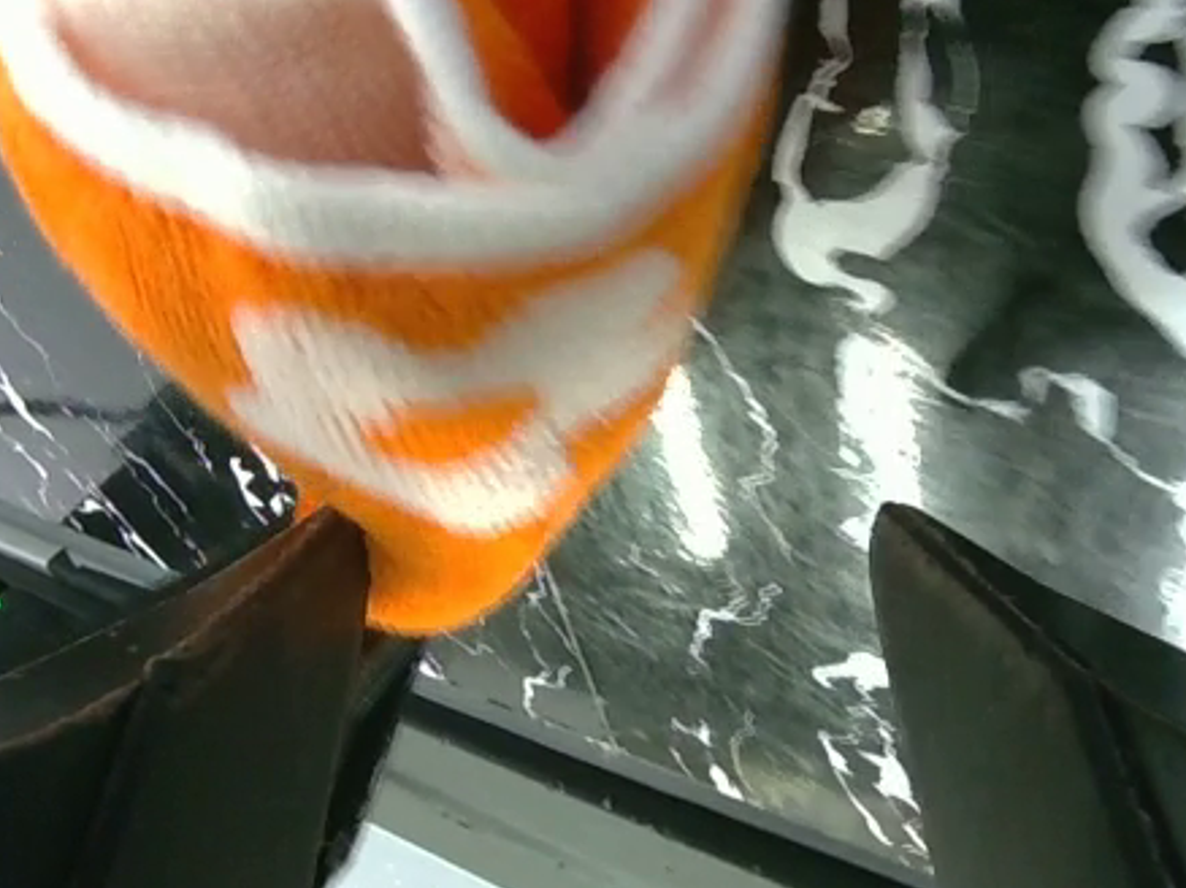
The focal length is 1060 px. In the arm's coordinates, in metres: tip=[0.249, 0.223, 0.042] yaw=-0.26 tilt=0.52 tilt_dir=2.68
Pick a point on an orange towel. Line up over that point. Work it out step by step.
Orange towel: pixel (375, 245)
Going straight down, the gripper lands at: (720, 384)
Error right in the image ≈ -0.003 m
Error up in the image ≈ 0.069 m
Image right, in the arm's axes = (cos(yaw), sin(yaw)) = (cos(-0.26), sin(-0.26)) = (0.966, -0.257)
Image up, in the arm's axes = (-sin(yaw), cos(yaw)) = (0.257, 0.966)
Move = error right × image right + error up × image up = -0.003 × (0.966, -0.257) + 0.069 × (0.257, 0.966) = (0.015, 0.067) m
New position = tip + move = (0.249, 0.223) + (0.015, 0.067) = (0.264, 0.290) m
Length of the move = √(0.015² + 0.067²) = 0.069 m
Already lined up (within 0.02 m)? 0.069 ≥ 0.02, so no
